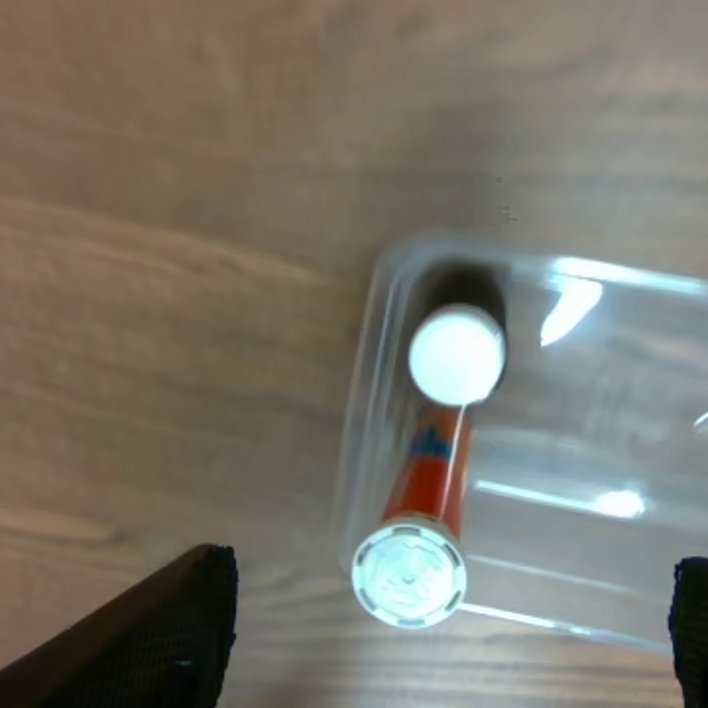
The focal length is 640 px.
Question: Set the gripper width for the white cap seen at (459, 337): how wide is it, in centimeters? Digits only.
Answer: 3.0

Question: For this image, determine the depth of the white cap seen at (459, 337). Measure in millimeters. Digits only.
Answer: 197

